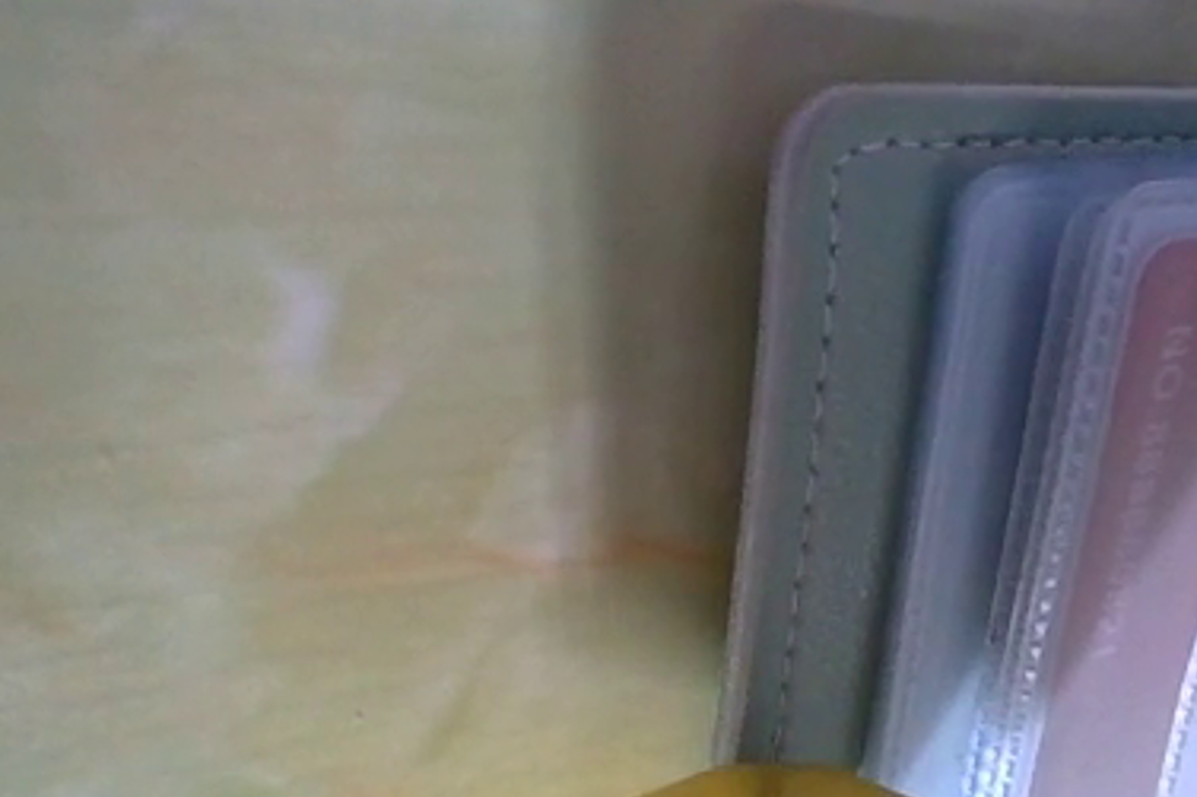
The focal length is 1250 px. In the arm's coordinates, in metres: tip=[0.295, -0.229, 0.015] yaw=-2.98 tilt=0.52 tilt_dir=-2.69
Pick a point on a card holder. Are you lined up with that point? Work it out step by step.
Card holder: pixel (836, 465)
Spot straight below the gripper: (770, 754)
Offset right in the image: about 0.004 m
Offset up in the image: about 0.024 m
Image right, in the arm's axes = (cos(yaw), sin(yaw)) = (cos(-2.98), sin(-2.98)) = (-0.987, -0.161)
Image up, in the arm's axes = (-sin(yaw), cos(yaw)) = (0.161, -0.987)
Move = offset right * image right + offset up * image up = 0.004 * (-0.987, -0.161) + 0.024 * (0.161, -0.987) = (0.000, -0.024) m
New position = tip + move = (0.295, -0.229) + (0.000, -0.024) = (0.295, -0.253) m
Distance to move = sqrt(0.000^2 + (-0.024)^2) = 0.024 m
Lined up (within 0.02 m)? 0.024 >= 0.02, so no
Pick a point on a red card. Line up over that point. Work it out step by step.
Red card: pixel (1170, 525)
Spot straight below the gripper: (770, 754)
Offset right in the image: about 0.033 m
Offset up in the image: about 0.014 m
Image right, in the arm's axes = (cos(yaw), sin(yaw)) = (cos(-2.98), sin(-2.98)) = (-0.987, -0.161)
Image up, in the arm's axes = (-sin(yaw), cos(yaw)) = (0.161, -0.987)
Move = offset right * image right + offset up * image up = 0.033 * (-0.987, -0.161) + 0.014 * (0.161, -0.987) = (-0.030, -0.019) m
New position = tip + move = (0.295, -0.229) + (-0.030, -0.019) = (0.265, -0.248) m
Distance to move = sqrt((-0.030)^2 + (-0.019)^2) = 0.036 m
Already lined up (within 0.02 m)? 0.036 >= 0.02, so no
